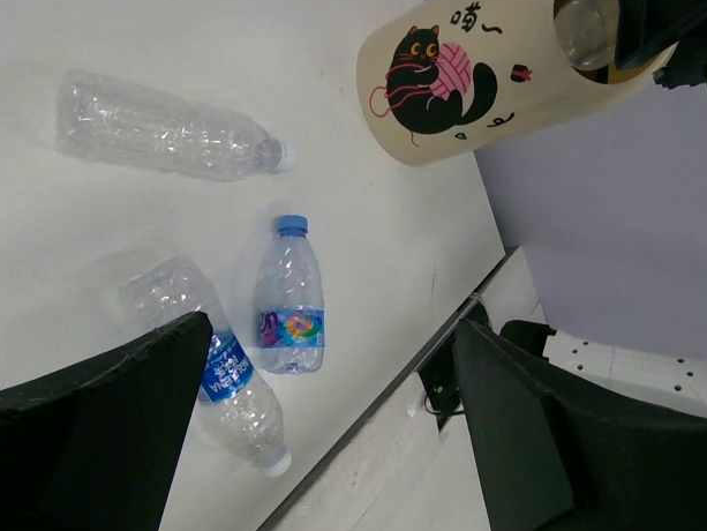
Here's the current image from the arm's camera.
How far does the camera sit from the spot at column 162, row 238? Depth: 41 cm.
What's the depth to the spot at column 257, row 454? It's 42 cm away.
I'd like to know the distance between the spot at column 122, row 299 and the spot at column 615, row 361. About 54 cm, straight-line.
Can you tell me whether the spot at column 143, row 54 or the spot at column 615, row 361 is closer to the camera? the spot at column 143, row 54
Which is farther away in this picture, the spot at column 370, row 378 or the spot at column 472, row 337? The spot at column 370, row 378 is deeper.
